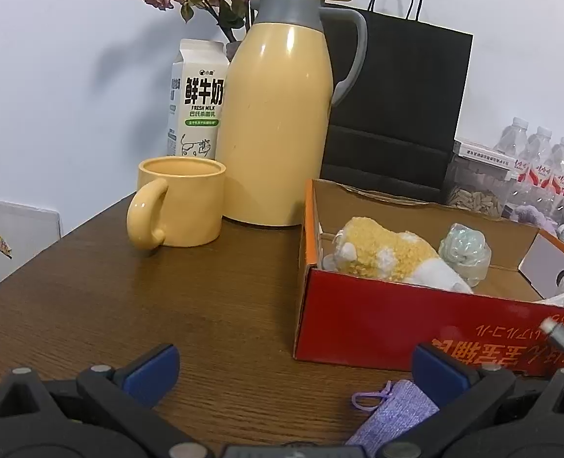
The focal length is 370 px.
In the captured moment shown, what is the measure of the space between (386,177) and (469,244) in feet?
0.759

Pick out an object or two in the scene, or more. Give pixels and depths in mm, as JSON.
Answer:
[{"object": "purple pouch", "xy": [396, 413], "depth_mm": 183}, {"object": "black paper bag", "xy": [396, 101], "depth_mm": 523}, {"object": "yellow thermos", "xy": [278, 116], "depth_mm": 405}, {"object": "yellow mug", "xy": [181, 209], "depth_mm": 350}, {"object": "box", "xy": [372, 315], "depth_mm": 210}, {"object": "milk carton", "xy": [196, 96], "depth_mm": 494}]

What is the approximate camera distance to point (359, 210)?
421 mm

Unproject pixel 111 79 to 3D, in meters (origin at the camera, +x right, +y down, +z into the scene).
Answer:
(-0.363, -0.324, 0.670)

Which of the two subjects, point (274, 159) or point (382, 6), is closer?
point (274, 159)

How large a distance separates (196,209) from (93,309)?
148mm

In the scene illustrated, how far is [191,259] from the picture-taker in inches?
13.62

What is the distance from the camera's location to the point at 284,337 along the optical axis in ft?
0.835

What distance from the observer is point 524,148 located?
575mm

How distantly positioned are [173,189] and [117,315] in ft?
0.452

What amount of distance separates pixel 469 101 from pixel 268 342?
1.970 feet

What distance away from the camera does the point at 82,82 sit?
678 millimetres

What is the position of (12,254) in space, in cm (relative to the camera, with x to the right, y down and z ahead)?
(-78.7, 5.8, 84.9)

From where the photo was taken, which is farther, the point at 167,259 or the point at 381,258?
the point at 167,259

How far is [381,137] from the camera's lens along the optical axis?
54.4 centimetres

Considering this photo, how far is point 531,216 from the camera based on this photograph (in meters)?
0.463

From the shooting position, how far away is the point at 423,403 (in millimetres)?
192

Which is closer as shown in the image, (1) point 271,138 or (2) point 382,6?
(1) point 271,138
